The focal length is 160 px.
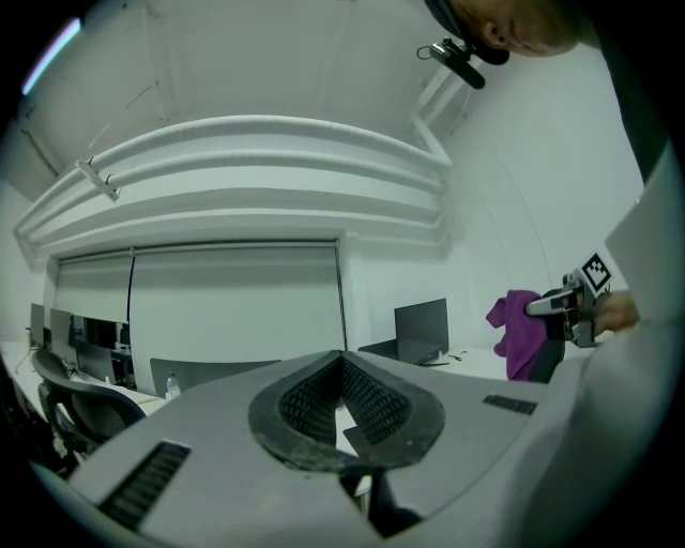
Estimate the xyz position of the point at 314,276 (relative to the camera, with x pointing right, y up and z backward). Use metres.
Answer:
(-0.206, -0.036, -1.195)

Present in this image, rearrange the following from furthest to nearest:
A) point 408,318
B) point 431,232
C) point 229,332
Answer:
point 431,232 > point 229,332 > point 408,318

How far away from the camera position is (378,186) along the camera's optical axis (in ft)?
3.95

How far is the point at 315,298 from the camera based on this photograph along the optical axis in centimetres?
115.7

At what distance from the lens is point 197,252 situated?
96.2 cm

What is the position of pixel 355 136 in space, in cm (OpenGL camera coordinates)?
(6.9, 65.8, -64.6)

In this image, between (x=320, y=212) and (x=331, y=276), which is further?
(x=331, y=276)

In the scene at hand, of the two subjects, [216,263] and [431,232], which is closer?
[216,263]

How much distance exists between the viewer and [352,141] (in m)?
0.67

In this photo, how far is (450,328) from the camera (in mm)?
1248

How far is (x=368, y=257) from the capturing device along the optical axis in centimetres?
115.3

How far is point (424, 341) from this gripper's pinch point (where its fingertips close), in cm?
101.2

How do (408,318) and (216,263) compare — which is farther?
(216,263)

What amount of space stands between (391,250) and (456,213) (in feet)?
2.69

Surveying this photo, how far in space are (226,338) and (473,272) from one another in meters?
2.00

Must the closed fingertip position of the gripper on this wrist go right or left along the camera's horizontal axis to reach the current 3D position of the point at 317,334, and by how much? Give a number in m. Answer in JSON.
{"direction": "left", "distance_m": 0.180}

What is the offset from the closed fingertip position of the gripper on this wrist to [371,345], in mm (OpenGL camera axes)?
(174, -388, -802)

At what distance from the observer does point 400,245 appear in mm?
1282

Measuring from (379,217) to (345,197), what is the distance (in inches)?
13.71

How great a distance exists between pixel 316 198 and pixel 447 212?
128.0cm

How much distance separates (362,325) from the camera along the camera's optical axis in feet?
3.24

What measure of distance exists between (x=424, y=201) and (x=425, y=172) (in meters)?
0.44

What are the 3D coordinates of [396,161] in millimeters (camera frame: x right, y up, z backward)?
(575, 1163, -1449)

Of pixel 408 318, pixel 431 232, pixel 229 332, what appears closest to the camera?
pixel 408 318

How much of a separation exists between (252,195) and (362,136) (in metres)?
0.76

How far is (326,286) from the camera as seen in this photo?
120.6 centimetres

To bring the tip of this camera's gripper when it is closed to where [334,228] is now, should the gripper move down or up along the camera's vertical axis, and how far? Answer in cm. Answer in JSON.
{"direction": "up", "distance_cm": 36.3}
